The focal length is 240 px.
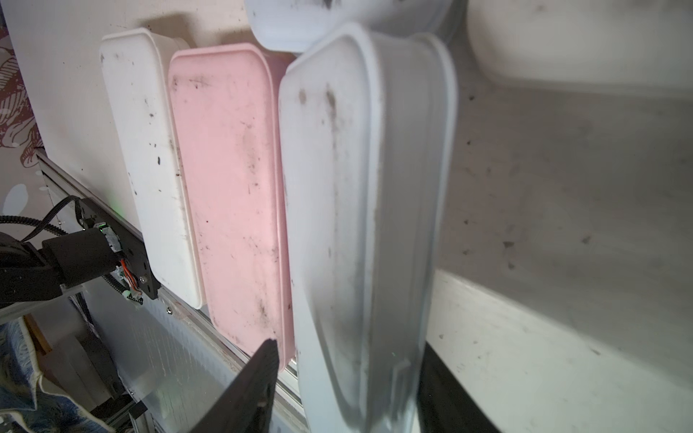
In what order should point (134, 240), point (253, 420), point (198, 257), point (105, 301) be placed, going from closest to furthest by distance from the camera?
1. point (253, 420)
2. point (198, 257)
3. point (134, 240)
4. point (105, 301)

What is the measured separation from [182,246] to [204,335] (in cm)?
14.8

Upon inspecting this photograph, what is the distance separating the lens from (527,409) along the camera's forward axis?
0.398 feet

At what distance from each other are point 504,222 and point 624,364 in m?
0.069

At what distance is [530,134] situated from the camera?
9.2cm

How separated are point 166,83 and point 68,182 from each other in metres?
0.444

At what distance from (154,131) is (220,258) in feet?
0.307

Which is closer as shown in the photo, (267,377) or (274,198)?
(267,377)

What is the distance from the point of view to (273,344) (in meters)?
0.090

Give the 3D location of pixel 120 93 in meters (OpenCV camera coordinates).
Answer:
(-0.166, -0.083, 0.179)

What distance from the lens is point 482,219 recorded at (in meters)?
0.109

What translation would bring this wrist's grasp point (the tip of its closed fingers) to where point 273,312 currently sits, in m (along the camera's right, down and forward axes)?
(-0.047, 0.009, 0.063)

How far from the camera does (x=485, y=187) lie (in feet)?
0.343

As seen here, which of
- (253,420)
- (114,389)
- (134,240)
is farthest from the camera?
(114,389)

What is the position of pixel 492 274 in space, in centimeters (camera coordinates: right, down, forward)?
(6.9, 2.6, 11.3)

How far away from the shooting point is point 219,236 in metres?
0.167

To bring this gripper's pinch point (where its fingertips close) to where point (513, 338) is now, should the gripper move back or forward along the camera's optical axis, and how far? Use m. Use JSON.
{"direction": "forward", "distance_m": 0.020}

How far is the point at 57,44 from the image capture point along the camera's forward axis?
11.14 inches

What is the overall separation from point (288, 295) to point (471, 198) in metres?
0.117

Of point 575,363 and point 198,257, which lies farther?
point 198,257

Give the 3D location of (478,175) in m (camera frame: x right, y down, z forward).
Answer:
(0.058, -0.016, 0.105)

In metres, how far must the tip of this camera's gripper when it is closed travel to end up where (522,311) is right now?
0.082

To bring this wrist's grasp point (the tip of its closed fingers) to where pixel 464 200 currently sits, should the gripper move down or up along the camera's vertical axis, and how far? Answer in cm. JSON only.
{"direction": "up", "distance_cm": 5.6}

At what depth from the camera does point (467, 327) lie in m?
0.125

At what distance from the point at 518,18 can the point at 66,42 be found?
433mm

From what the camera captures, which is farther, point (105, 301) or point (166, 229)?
point (105, 301)

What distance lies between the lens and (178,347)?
0.347 m
